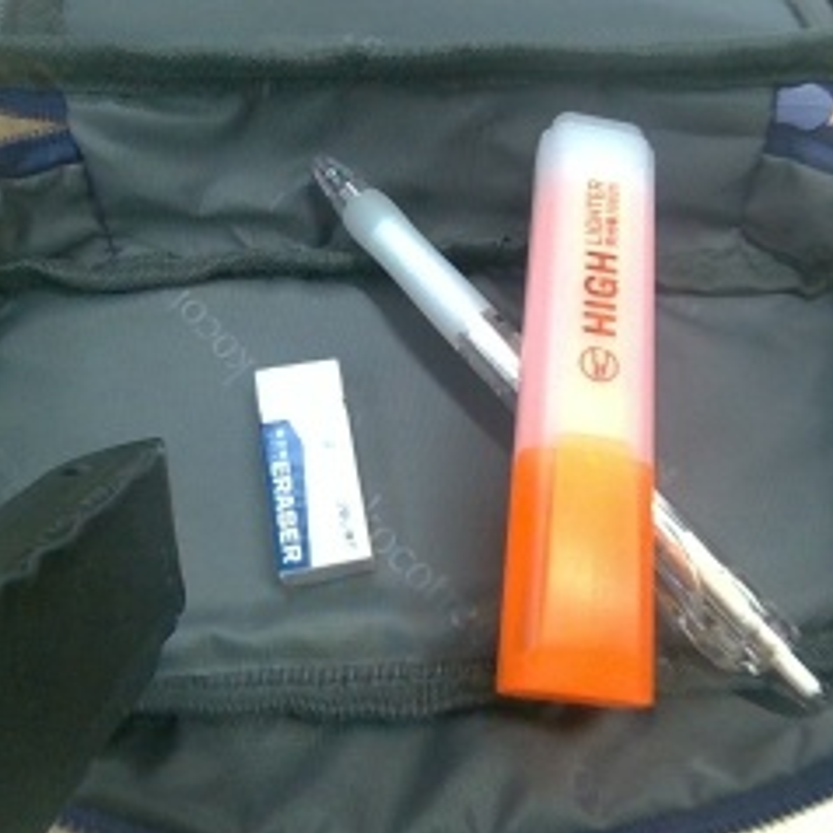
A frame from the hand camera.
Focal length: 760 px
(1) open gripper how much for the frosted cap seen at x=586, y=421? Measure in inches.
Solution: 0.9 inches
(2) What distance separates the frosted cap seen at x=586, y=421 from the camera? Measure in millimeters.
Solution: 132 millimeters
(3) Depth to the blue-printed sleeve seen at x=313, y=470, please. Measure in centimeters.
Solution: 14.6 centimeters
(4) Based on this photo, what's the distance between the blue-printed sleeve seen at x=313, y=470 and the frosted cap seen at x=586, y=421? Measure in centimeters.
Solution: 5.3 centimeters
